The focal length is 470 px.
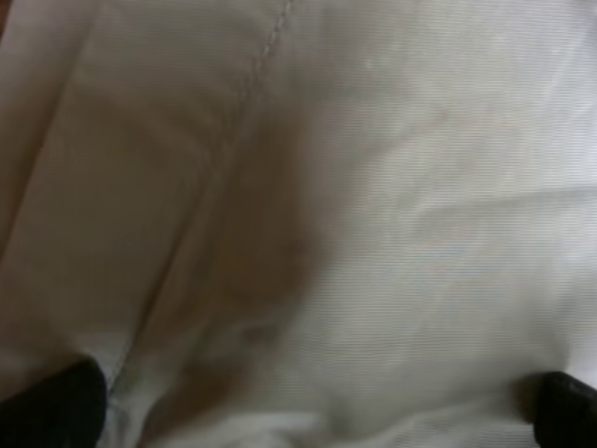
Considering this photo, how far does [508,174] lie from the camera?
88 mm

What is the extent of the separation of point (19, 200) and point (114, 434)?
0.166 ft

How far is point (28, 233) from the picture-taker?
0.300ft

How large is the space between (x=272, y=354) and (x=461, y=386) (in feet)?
0.13

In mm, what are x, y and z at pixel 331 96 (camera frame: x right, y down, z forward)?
(6, -23, 85)

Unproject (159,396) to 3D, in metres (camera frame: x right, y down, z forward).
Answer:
(-0.028, 0.035, 0.096)

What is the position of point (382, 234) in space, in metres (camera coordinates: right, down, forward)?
(0.016, 0.002, 0.088)

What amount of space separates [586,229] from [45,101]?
106mm

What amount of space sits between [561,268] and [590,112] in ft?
0.10

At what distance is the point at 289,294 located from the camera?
3.51 inches

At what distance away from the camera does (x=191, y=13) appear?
85 mm

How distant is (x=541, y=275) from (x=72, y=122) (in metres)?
0.10

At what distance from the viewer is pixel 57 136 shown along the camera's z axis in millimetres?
90

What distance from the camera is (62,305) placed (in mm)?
92

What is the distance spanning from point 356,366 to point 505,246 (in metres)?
0.04

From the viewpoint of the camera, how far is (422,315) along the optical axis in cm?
9.1

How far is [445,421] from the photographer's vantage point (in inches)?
3.80

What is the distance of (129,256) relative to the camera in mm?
92
